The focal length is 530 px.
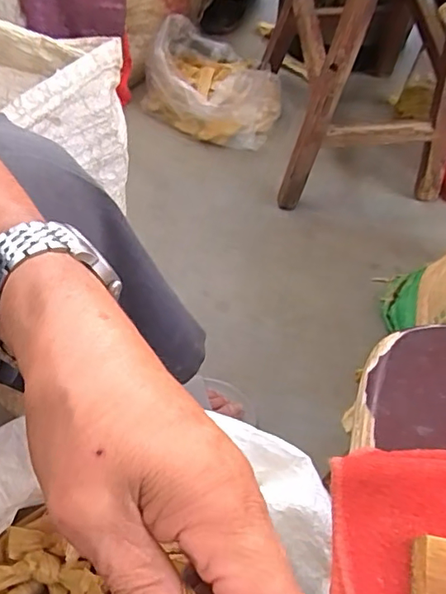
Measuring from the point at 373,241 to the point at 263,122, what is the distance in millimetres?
315

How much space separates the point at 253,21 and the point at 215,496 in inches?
51.04

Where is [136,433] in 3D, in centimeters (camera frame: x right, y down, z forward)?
(-2.8, 4.3, 15.8)

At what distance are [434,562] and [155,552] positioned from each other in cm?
13.1

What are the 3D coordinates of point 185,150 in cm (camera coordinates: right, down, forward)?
(-8.7, -27.0, 107.9)

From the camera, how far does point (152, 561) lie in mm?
158

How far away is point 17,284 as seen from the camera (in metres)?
0.19

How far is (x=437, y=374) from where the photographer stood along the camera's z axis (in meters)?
0.31

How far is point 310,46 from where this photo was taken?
0.95m

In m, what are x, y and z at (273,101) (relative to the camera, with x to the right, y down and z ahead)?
(0.077, -0.348, 1.082)

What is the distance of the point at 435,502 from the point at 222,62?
41.55 inches

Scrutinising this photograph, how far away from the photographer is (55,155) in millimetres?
336

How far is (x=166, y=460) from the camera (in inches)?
6.07

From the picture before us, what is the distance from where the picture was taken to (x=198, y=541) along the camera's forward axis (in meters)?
0.15

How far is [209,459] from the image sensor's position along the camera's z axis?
0.523 ft

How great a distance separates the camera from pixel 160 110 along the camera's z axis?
3.634 feet
